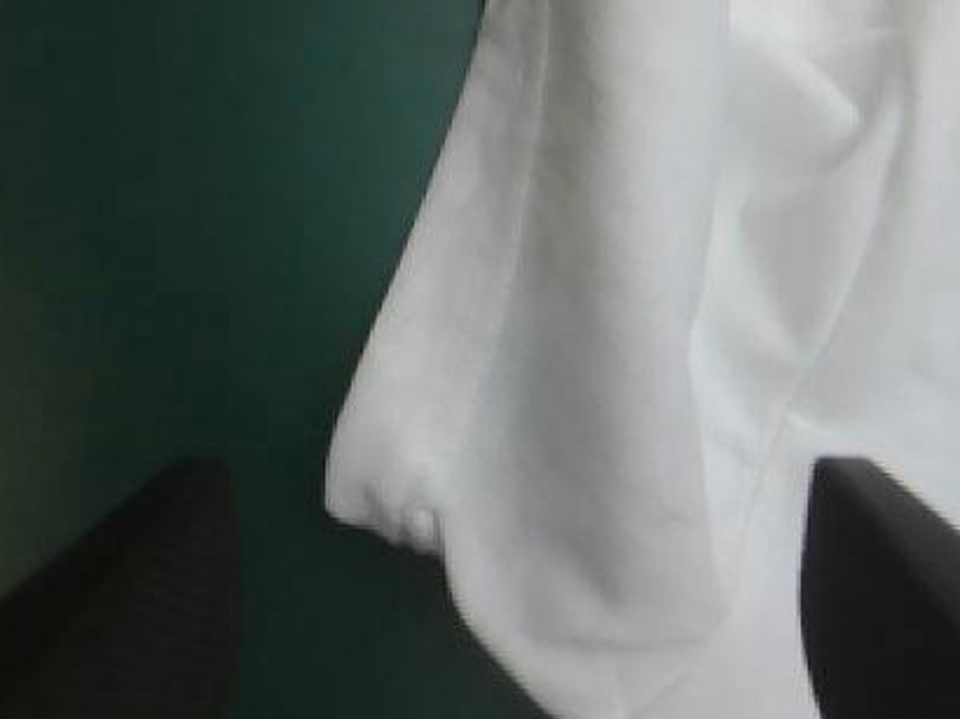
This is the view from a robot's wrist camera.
Left of the end effector or right of it, where's the white short-sleeved fabric T-shirt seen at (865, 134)? Tell me briefly.
From what I can see, right.
how far ahead along the gripper direction is the sleeve
Tell me briefly.
Roughly 3.0 inches ahead of the tips.
Distance the end effector must still advance to come level with the white short-sleeved fabric T-shirt? Tell me briefly.
Around 4.3 inches forward.
Up or down in my own frame, to aim at the white short-sleeved fabric T-shirt? Answer in a sentence.
Camera frame says up.
Is the robot's tool lined up with the sleeve, allowing 0.54 inches of error? Write 1 for yes and 0 for no.
0
